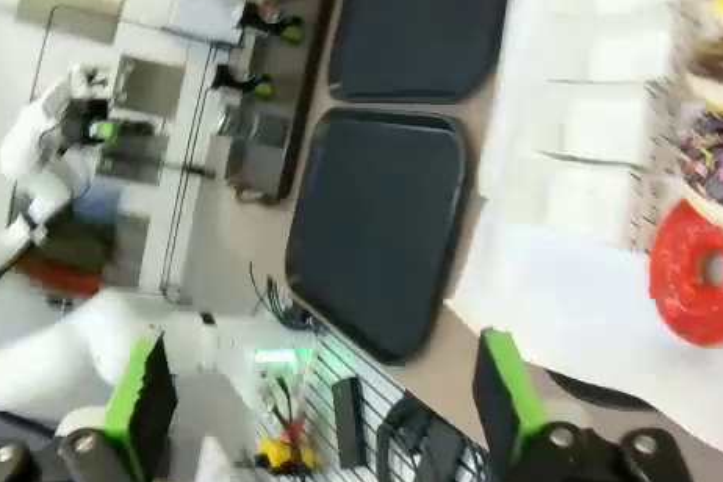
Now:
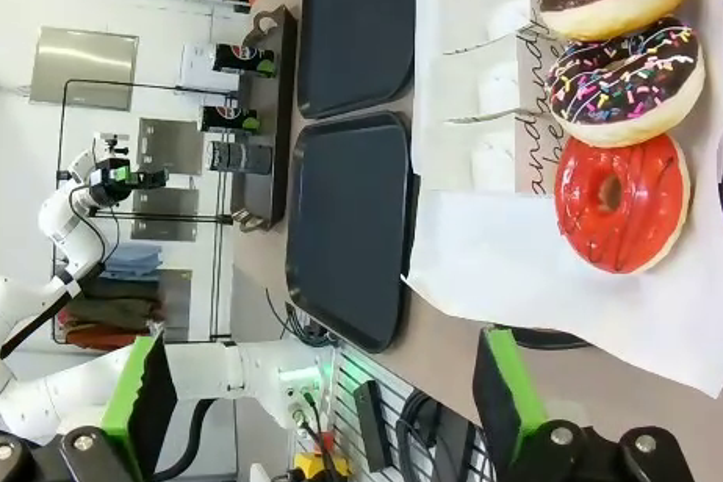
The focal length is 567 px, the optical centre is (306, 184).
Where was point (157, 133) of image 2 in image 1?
[136, 72]
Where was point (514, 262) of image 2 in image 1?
[579, 309]
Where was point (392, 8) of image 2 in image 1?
[462, 6]
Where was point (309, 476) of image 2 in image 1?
[274, 464]
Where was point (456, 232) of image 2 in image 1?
[517, 264]
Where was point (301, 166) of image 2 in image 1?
[319, 147]
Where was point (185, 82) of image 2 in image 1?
[172, 24]
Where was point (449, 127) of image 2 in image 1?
[533, 156]
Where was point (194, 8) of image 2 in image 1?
out of view
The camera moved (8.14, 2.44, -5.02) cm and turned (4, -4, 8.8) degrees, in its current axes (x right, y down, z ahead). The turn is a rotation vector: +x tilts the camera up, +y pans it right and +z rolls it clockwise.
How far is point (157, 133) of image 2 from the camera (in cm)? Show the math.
In image 1: (136, 72)
Lens distortion: too large to triangulate
Depth: about 464.5 cm
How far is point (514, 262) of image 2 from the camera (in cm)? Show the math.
In image 1: (579, 309)
Lens distortion: too large to triangulate
Depth: about 39.9 cm
